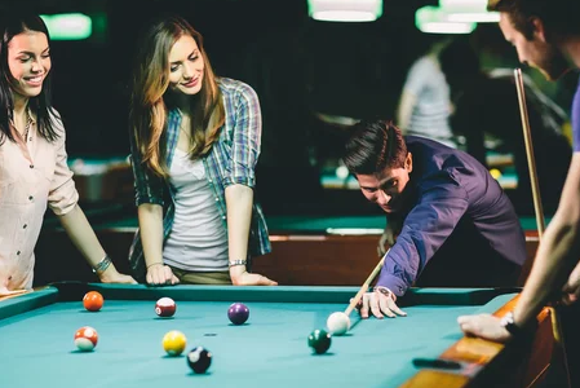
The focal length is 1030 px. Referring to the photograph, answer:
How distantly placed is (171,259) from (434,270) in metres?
0.96

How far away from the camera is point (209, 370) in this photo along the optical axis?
7.71 feet

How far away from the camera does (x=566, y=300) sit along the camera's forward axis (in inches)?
111

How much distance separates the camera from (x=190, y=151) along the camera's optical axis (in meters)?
3.65

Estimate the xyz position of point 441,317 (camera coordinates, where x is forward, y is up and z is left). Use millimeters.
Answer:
(2853, -343, -420)

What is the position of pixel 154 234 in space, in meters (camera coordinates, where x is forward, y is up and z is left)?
(3.71, -0.15, 0.49)

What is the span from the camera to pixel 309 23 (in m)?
9.41

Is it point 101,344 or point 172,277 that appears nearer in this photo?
point 101,344

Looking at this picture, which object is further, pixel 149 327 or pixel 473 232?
pixel 473 232

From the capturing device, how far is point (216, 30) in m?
8.36

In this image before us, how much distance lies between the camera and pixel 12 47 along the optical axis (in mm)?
3268

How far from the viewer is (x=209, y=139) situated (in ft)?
11.9

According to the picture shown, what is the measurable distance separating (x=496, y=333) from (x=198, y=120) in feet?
5.22

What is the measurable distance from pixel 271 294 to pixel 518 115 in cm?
551

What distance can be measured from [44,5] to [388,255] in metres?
7.21

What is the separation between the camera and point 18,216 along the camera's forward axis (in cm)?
344

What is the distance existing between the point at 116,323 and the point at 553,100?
301 inches

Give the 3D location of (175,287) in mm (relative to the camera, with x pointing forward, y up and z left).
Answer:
(3305, -301, 370)

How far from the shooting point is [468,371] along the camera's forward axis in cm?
213

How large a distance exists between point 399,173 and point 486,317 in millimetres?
916

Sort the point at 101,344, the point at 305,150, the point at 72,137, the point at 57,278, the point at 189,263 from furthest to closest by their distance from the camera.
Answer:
1. the point at 72,137
2. the point at 305,150
3. the point at 57,278
4. the point at 189,263
5. the point at 101,344

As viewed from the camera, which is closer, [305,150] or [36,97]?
[36,97]

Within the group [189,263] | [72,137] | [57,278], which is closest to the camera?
[189,263]
